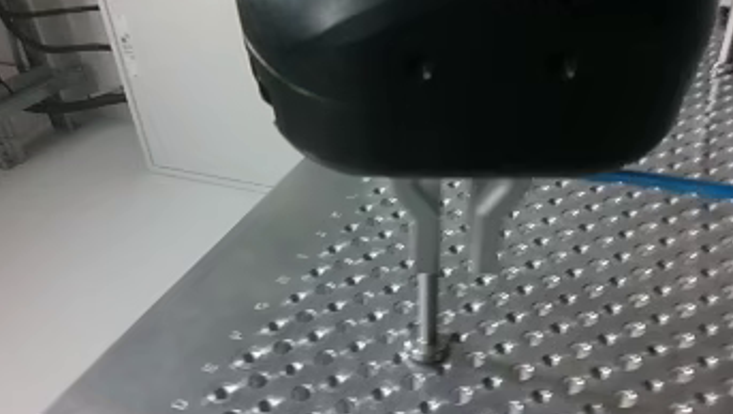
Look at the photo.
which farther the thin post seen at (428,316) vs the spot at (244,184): The spot at (244,184).
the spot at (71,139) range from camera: 6.7 ft.
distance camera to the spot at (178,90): 5.4 ft.
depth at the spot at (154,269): 4.9 ft.
